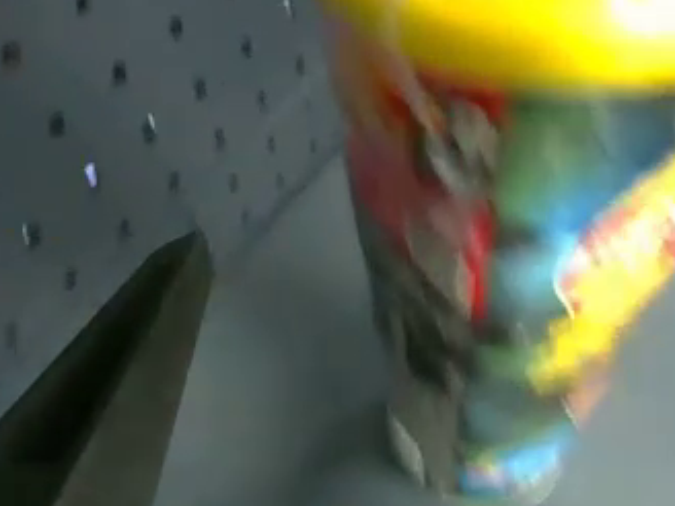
Query: Give the depth of point [560, 264] relative to the camera. Roughly is fine. Answer in a sentence.
Result: The camera sees point [560, 264] at a depth of 104 millimetres.
Query: What's the depth to point [653, 42]? Roughly is fine. Answer in a sentence.
Result: The estimated depth of point [653, 42] from the camera is 70 millimetres.
Query: Is point [171, 344] farther from the camera than point [501, 145]? True or false?
Result: True.
Query: Point [501, 89] — depth? Roughly is fine. Answer in a sentence.
Result: Point [501, 89] lies at roughly 78 millimetres from the camera.
Query: From the camera, how far is point [513, 338]? Roughly is fine. Answer in a sentence.
Result: From the lens, point [513, 338] is about 121 millimetres away.
Query: Point [501, 89] to point [560, 264], how far? Roughly is fine. Answer in a sentence.
Result: distance from point [501, 89] to point [560, 264] is roughly 37 millimetres
Query: What is the Euclidean distance between point [381, 467] and point [501, 145]? Roughly is fine. Answer in a sentence.
Result: The vector from point [381, 467] to point [501, 145] has a length of 185 millimetres.
